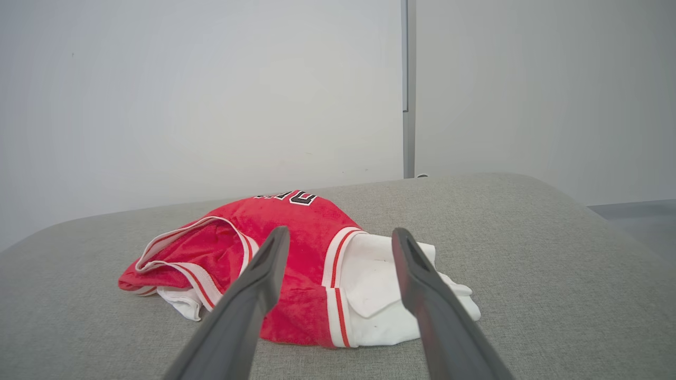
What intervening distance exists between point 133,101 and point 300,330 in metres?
0.696

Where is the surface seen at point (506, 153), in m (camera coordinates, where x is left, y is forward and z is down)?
(-0.448, 0.678, -0.091)

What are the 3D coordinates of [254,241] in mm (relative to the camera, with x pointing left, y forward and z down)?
(87, 278, 57)

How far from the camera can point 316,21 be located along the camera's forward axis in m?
0.558

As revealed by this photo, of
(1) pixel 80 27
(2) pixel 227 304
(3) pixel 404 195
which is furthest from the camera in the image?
(1) pixel 80 27

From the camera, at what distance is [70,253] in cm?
40.3

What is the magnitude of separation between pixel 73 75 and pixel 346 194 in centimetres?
71.4

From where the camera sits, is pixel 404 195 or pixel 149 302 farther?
pixel 404 195

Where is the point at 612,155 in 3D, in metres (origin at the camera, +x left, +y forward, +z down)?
(-0.755, 0.678, -0.091)

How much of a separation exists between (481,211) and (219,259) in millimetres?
339

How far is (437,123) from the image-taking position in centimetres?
64.8

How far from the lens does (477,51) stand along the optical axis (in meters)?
0.583

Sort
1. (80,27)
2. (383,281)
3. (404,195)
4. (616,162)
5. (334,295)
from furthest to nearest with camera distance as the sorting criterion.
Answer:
1. (616,162)
2. (80,27)
3. (404,195)
4. (383,281)
5. (334,295)

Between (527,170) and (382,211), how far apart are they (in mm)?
554

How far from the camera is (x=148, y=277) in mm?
262

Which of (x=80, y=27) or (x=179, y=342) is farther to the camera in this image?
(x=80, y=27)

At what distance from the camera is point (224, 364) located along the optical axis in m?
0.061

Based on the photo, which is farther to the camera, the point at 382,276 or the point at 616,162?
the point at 616,162

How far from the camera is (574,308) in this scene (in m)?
0.216

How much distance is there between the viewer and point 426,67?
1.961 ft

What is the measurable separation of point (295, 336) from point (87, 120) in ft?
2.564

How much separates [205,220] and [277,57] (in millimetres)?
441

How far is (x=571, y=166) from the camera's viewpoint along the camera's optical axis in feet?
2.270
